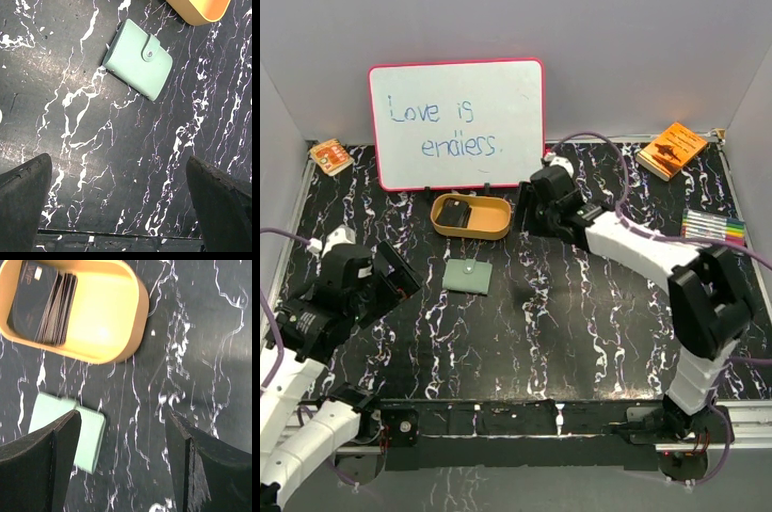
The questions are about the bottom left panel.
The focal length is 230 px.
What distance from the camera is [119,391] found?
274 mm

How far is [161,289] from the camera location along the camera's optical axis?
24.3 centimetres

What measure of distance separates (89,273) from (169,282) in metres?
0.097

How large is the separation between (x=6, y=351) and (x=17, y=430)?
4.73 inches

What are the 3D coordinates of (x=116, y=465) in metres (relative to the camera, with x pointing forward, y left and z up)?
(0.284, 0.011, -0.099)

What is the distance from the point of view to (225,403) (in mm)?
226

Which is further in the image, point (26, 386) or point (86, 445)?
point (26, 386)

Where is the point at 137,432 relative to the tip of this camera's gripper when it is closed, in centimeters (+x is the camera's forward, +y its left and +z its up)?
(11.9, -1.6, -3.6)

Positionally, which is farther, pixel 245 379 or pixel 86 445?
pixel 86 445

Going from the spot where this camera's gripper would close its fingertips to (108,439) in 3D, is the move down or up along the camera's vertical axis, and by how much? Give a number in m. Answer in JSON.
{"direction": "down", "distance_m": 0.048}

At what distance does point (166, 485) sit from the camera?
10.21 inches

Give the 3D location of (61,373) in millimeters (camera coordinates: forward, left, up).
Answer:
(307, 86, 17)

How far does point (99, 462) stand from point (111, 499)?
0.051 meters

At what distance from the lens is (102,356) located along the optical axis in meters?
0.269

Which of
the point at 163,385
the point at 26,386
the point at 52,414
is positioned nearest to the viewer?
the point at 163,385

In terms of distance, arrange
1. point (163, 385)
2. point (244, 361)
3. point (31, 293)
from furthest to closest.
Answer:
point (31, 293) > point (163, 385) > point (244, 361)

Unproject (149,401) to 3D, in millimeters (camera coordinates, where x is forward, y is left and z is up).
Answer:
(259, -27, -18)

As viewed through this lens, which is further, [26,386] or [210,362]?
[26,386]

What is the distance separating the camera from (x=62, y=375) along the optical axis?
12.05 inches

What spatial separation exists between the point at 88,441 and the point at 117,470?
0.051 meters

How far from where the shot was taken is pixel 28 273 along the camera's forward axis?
0.895 feet

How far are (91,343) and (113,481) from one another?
0.175m

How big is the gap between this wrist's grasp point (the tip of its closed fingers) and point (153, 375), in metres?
0.115

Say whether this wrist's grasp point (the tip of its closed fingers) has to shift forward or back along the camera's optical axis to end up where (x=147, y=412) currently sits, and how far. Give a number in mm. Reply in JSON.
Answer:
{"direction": "forward", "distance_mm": 112}

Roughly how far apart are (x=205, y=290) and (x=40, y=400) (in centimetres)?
24.0

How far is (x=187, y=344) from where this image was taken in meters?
0.237

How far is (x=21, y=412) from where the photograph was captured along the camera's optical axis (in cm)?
34.4
